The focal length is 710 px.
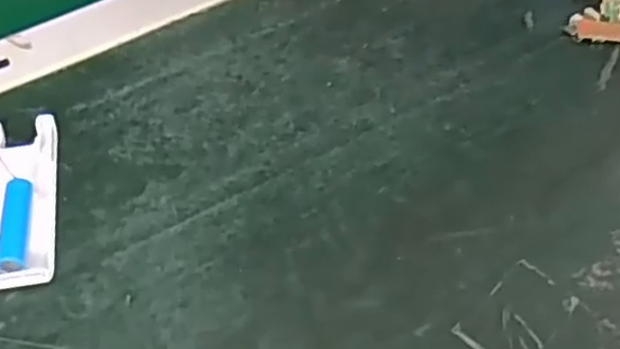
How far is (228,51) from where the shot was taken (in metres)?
0.44

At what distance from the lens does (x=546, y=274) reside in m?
0.36

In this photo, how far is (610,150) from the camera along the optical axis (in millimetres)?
399

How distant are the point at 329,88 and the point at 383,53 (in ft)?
0.14

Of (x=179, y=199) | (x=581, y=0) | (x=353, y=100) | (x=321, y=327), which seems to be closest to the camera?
(x=321, y=327)

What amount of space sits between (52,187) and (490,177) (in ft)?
0.79

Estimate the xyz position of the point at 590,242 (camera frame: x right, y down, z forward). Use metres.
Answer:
(0.142, 0.035, 0.367)

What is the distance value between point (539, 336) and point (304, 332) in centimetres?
11.1

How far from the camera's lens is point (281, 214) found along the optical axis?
377 millimetres

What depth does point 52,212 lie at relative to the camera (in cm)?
37.4

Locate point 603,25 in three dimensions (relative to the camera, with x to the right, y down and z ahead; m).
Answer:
(0.181, -0.092, 0.449)

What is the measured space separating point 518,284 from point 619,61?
16.9cm

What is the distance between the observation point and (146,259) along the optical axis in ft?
1.18

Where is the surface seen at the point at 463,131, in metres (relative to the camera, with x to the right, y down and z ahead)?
(0.087, -0.024, 0.408)

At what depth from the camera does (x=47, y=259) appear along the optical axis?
354 mm

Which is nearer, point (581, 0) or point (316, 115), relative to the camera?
point (316, 115)

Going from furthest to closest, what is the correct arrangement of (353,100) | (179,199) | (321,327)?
1. (353,100)
2. (179,199)
3. (321,327)

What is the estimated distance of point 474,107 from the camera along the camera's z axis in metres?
0.42

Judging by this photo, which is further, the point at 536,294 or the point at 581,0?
the point at 581,0

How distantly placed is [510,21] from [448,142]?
0.11 metres

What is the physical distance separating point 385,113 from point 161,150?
0.431ft

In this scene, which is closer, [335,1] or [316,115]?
[316,115]

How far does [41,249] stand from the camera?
358 millimetres
